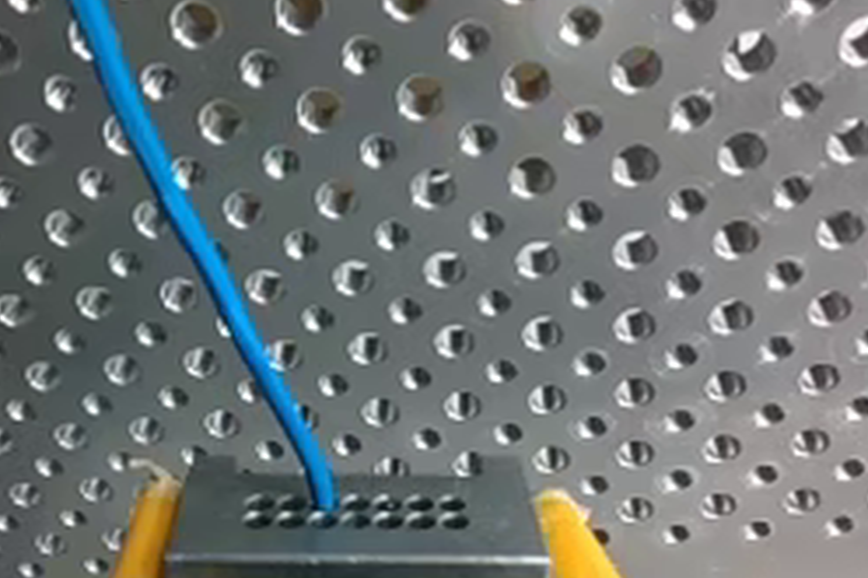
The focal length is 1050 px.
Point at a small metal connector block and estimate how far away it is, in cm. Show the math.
Pixel: (425, 558)
Edge pixels: (173, 546), (544, 546)
Size in pixels = 544 - 173 = 371 px
Physical size ≈ 3.9 cm
Distance = focal length × physical size / size in pixels = 1050 × 3.9 / 371 = 11.0 cm
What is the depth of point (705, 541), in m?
0.277
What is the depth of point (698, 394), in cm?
24.5
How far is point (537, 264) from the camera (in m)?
0.229
